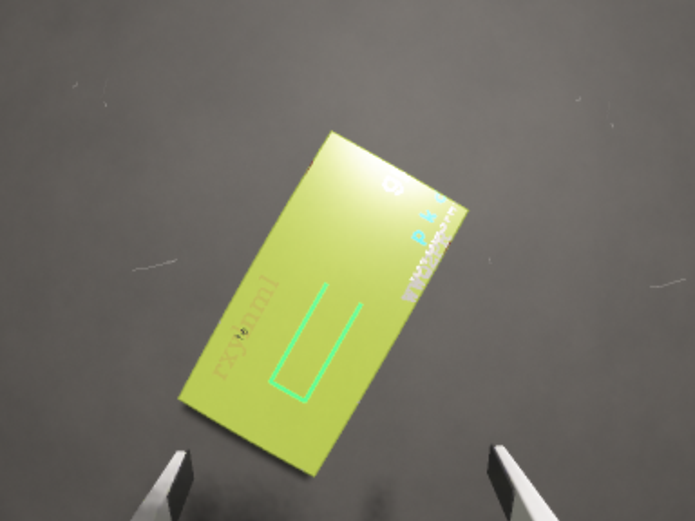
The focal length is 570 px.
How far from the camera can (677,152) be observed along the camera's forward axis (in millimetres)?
263

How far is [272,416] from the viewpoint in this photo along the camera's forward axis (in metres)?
0.227

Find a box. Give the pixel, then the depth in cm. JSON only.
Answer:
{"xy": [323, 303], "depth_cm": 23.0}

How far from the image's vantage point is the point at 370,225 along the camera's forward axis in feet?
0.762

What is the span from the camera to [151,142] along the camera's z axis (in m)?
0.257

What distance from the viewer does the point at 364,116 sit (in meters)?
0.260

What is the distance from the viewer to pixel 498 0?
0.870 feet

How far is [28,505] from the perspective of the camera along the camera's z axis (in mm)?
245
